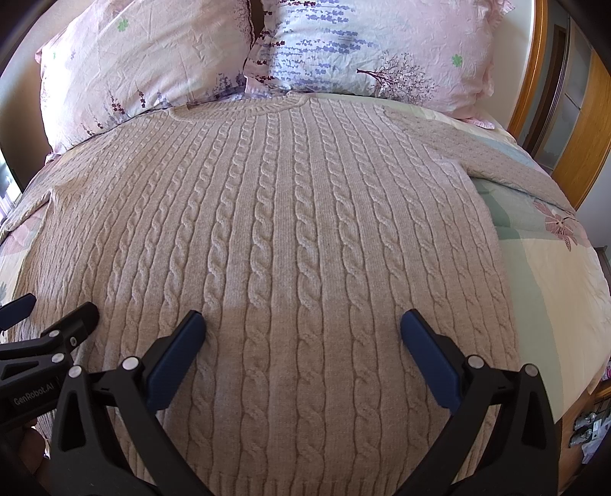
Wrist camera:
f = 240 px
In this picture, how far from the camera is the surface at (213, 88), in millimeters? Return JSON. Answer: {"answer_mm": 294}
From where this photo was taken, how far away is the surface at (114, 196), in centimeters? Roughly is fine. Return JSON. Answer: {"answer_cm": 16}
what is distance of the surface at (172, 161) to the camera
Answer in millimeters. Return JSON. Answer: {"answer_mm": 194}
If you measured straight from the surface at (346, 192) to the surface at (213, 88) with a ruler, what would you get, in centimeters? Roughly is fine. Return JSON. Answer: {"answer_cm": 31}
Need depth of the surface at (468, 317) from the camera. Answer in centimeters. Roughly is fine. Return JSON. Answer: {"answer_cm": 10}
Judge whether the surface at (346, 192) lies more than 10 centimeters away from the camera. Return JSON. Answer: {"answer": true}
